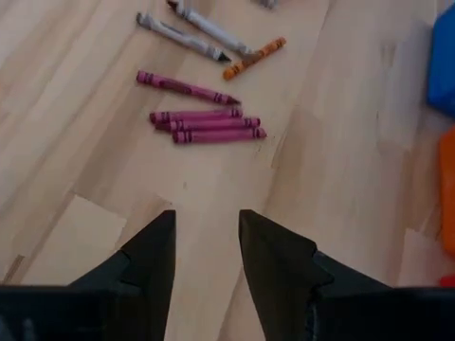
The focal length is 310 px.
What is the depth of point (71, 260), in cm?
20.5
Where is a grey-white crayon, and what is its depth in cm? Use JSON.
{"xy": [154, 25], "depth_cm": 27.1}
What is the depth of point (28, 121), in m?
0.224
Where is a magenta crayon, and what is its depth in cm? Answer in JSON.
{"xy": [165, 83], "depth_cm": 25.5}
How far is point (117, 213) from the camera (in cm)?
22.1
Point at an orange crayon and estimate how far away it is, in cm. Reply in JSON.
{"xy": [238, 67], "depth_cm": 27.7}
